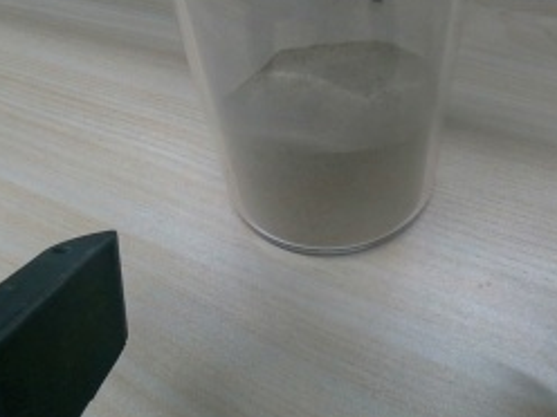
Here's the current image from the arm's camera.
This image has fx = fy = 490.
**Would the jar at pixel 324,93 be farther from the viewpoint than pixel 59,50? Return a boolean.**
false

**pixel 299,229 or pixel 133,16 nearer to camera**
pixel 299,229

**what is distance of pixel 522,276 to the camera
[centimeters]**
16.6cm

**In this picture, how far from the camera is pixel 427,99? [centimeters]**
14.2cm

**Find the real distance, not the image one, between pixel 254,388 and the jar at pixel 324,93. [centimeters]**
9.3cm

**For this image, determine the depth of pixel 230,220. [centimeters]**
19.8cm

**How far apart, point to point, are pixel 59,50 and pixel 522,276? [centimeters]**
27.9cm

